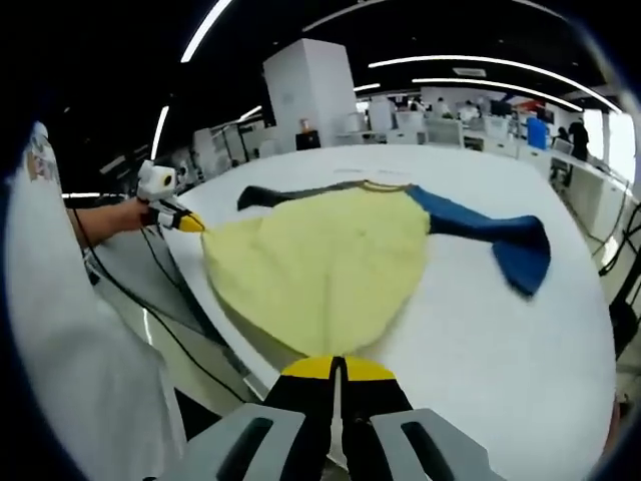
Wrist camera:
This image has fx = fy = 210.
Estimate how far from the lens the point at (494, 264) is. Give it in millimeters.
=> Roughly 202 mm from the viewpoint.
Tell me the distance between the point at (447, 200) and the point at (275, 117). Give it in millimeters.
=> 3952 mm or so.
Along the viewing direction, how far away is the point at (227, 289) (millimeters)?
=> Looks like 249 mm.
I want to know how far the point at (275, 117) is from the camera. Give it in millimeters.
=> It's 3234 mm away.
